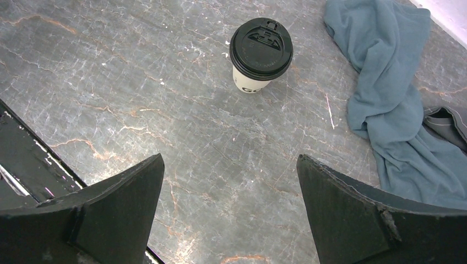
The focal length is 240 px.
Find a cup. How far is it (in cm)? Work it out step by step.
Pixel: (261, 47)
Edge pixels: (239, 27), (276, 77)
Span in the image = sqrt((276 - 239)**2 + (77 - 27)**2) = 62 px
Physical span ~ 8.5 cm
Distance = focal length * physical span / span in the image = 240 * 8.5 / 62 = 32.9 cm
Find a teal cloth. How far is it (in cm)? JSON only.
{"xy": [378, 28], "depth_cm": 41.6}
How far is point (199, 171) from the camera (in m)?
0.407
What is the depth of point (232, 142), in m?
0.419
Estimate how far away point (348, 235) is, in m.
0.085
